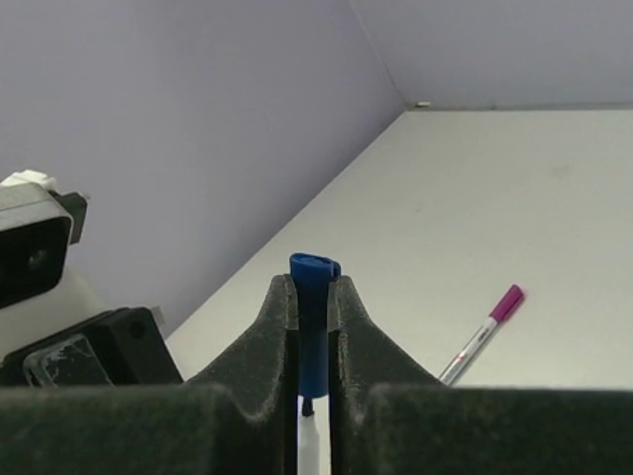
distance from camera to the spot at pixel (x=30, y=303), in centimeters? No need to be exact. 21
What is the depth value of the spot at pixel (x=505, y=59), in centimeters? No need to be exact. 76
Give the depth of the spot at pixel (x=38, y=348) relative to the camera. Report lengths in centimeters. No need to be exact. 20
